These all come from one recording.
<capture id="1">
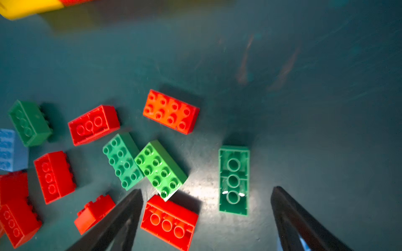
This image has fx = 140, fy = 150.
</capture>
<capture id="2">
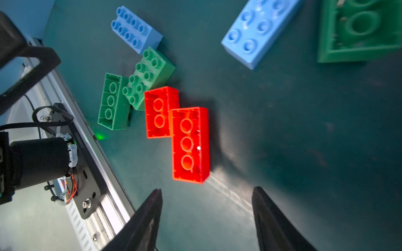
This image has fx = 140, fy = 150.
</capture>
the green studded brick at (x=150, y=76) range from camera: 15.3 cm
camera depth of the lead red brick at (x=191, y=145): 13.4 cm
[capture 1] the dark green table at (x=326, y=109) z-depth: 15.0 cm
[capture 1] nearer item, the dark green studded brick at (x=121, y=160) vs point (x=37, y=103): the dark green studded brick at (x=121, y=160)
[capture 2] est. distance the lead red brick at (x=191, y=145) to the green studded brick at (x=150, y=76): 8.3 cm
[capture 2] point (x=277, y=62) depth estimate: 12.2 cm
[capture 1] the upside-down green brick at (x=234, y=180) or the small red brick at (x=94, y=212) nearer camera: the upside-down green brick
